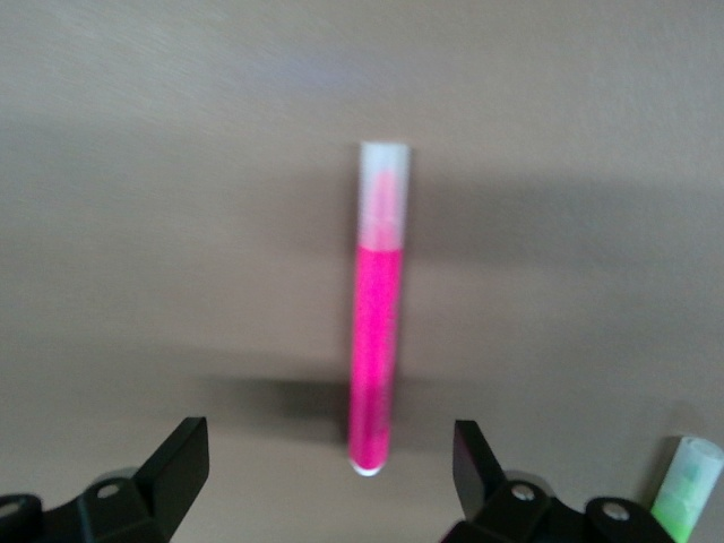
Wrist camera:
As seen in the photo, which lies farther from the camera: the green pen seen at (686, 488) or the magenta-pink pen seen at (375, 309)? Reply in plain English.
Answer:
The green pen, I'd say.
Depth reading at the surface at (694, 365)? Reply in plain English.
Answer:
The depth is 7.0 in.
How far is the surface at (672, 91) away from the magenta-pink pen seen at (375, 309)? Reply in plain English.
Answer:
Approximately 5.0 in.
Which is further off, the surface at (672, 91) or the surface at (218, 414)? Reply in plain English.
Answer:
The more distant is the surface at (218, 414).
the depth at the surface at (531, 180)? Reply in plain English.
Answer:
Close to 6.2 in.
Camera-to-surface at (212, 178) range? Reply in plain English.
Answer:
6.2 in, roughly.
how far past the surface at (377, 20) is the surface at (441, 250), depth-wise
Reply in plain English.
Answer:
Roughly 0.9 in.
